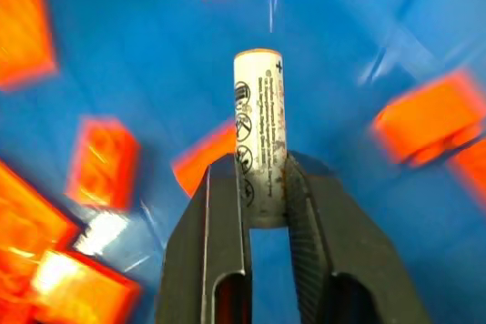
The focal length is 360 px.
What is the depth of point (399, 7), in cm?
17.6
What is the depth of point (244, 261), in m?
0.06
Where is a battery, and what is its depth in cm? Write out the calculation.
Position in the image: (259, 97)
Endpoints: (259, 49), (263, 227)
Apparent size = √((263 − 259)² + (227 − 49)²) = 178 px
Actual size ≈ 5.0 cm
Depth = focal length × actual size / apparent size = 360 × 5.0 / 178 = 10.1 cm
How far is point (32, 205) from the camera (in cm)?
15.0
